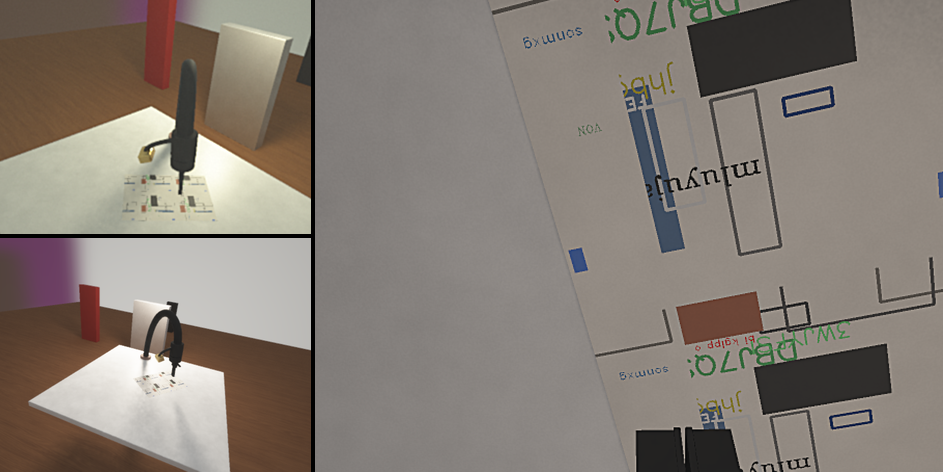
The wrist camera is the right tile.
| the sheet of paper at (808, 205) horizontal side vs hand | right |
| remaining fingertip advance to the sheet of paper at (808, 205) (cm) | 8 |
